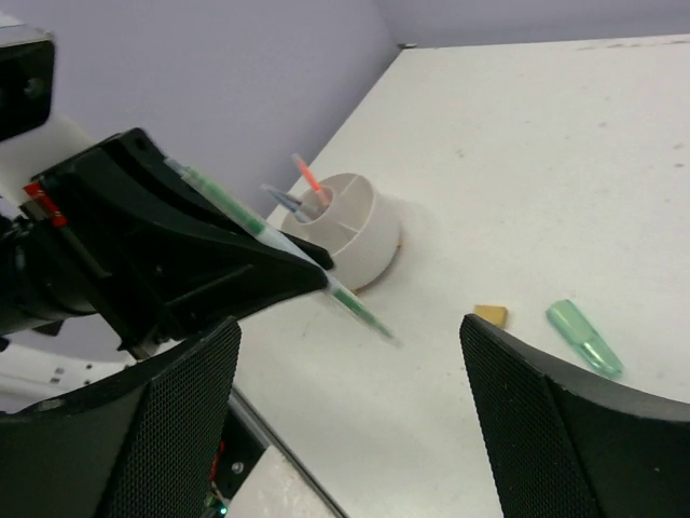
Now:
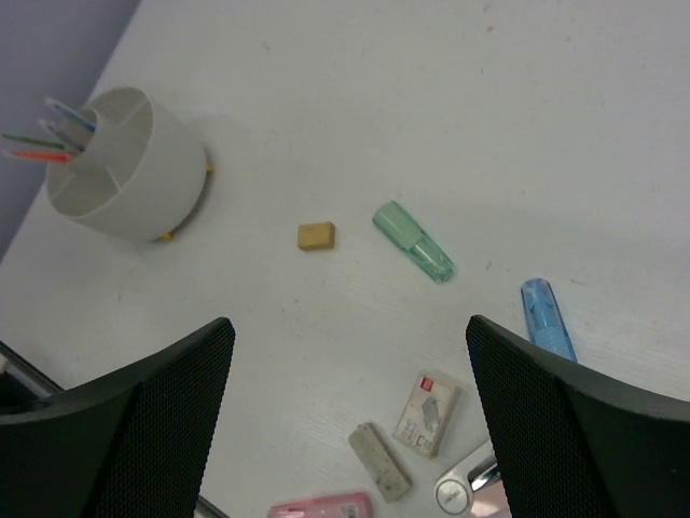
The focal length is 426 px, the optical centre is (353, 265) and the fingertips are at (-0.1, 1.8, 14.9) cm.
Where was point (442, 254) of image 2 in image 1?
[612, 356]
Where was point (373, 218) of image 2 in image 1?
[546, 311]
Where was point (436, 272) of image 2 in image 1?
[604, 370]
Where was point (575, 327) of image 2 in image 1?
out of view
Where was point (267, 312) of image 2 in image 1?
[435, 373]
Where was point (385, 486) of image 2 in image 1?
out of view
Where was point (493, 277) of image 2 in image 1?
[664, 387]
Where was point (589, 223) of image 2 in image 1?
out of view
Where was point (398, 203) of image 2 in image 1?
[572, 302]
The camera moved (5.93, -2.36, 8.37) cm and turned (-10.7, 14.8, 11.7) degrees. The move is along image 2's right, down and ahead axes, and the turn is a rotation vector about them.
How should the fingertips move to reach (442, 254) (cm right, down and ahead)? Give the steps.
In image 1: (612, 356)
Lens distortion: small, but there's too little parallax to triangulate reliably
Depth by eye ≈ 33.9 cm
Right of the camera = (x - centre x) × depth / focal length = (442 - 353) × 33.9 / 426 = 7.1 cm
Down from the camera = (y - centre y) × depth / focal length = (254 - 265) × 33.9 / 426 = -0.9 cm
Offset = (right, down, depth) - fingertips = (7.1, -0.9, 33.9) - (-0.1, 1.8, 14.9) = (7.2, -2.7, 19.0) cm
Between the fingers? no
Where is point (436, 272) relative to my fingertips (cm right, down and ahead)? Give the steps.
In image 1: (604, 370)
Lens distortion: too large to triangulate
Depth by eye ≈ 33.7 cm
Right of the camera = (x - centre x) × depth / focal length = (436 - 353) × 33.7 / 426 = 6.6 cm
Down from the camera = (y - centre y) × depth / focal length = (272 - 265) × 33.7 / 426 = 0.6 cm
Offset = (right, down, depth) - fingertips = (6.6, 0.6, 33.7) - (-0.1, 1.8, 14.9) = (6.7, -1.2, 18.8) cm
Between the fingers? no
